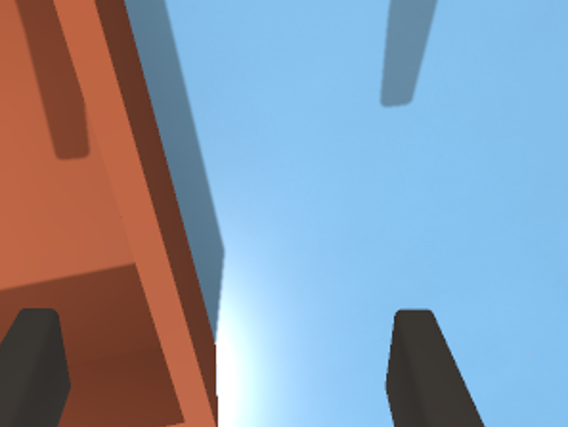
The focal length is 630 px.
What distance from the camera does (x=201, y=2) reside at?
137mm

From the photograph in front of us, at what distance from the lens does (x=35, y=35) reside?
0.437 feet

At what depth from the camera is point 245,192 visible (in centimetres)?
16.4

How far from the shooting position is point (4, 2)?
0.423 feet

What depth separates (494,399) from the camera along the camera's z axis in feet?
0.707

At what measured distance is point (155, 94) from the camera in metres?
0.147
